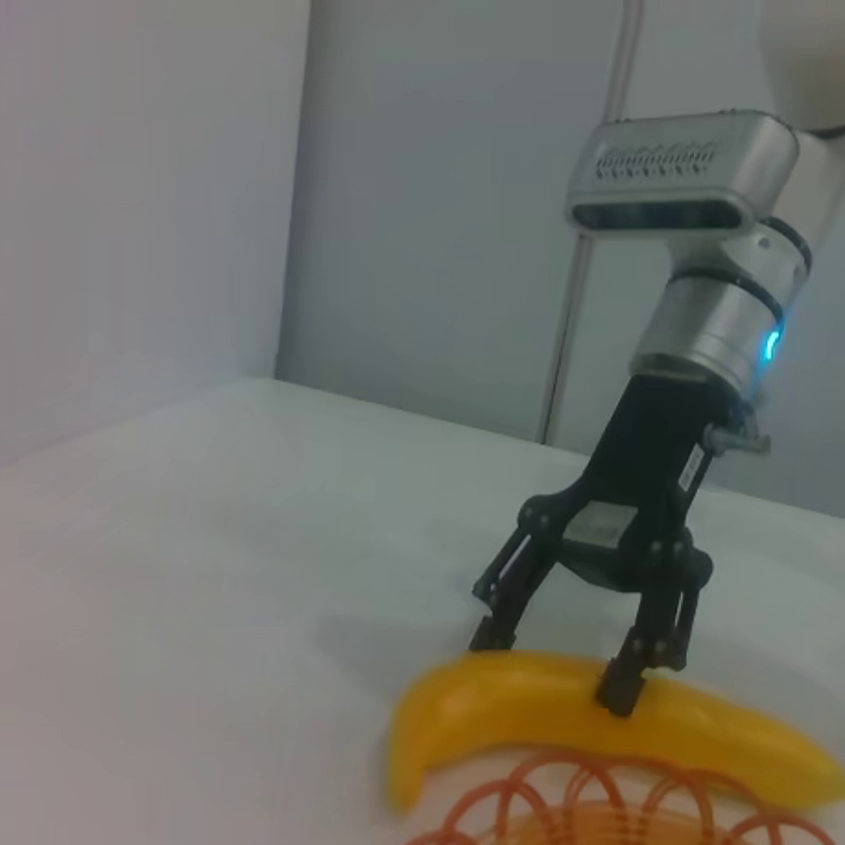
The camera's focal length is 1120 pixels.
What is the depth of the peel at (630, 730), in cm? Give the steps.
Real size ≈ 17.3 cm
Edge pixels: (389, 732), (795, 729)
Apparent size = √((795 − 389)² + (732 − 729)²) = 406 px
Distance from the camera = focal length × real size ÷ apparent size = 1120 × 17.3 ÷ 406 = 47.7 cm
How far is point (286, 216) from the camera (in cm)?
94.7
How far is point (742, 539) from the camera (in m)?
0.777
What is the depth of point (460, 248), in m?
0.929
